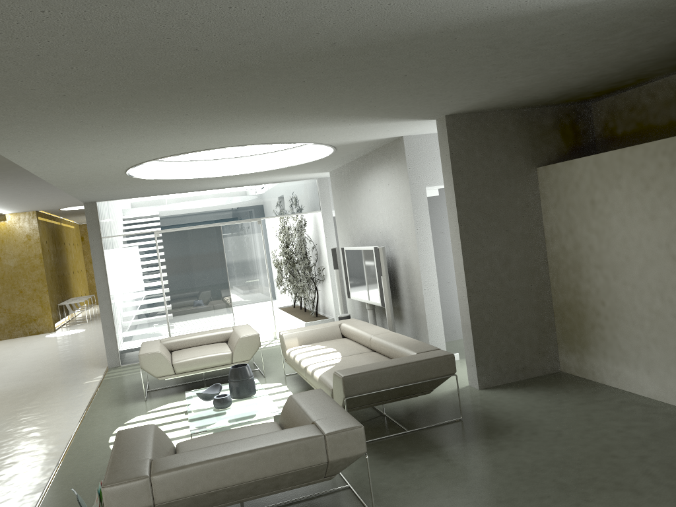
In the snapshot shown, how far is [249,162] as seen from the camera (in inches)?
323

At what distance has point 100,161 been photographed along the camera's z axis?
223 inches

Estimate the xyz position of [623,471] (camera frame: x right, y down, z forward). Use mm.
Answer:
(1801, 1372, 3693)

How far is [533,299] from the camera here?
5928 mm

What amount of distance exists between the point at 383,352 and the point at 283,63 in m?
3.38

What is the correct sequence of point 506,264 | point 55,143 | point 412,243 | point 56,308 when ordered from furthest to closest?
point 56,308
point 412,243
point 506,264
point 55,143

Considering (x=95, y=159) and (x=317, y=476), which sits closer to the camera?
(x=317, y=476)

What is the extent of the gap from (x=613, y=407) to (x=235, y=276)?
6648 mm

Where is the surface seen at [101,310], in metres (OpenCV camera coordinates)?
(-3.82, 0.92, 9.48)

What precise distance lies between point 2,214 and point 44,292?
2319 millimetres

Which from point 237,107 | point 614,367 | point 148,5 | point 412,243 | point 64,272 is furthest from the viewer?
point 64,272

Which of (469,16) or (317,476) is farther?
(317,476)

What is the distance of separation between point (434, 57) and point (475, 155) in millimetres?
2350

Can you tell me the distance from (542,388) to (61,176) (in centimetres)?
541

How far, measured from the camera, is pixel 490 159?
5.79 metres

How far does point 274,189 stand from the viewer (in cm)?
1026

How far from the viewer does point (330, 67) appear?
11.3 feet

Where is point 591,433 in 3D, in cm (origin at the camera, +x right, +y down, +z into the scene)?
(188, 133, 434)

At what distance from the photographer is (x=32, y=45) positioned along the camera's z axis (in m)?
2.50

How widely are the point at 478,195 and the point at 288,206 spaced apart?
201 inches

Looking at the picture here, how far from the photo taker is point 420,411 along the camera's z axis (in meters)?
5.34

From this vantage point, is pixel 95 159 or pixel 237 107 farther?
pixel 95 159

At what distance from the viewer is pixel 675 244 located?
4.45m
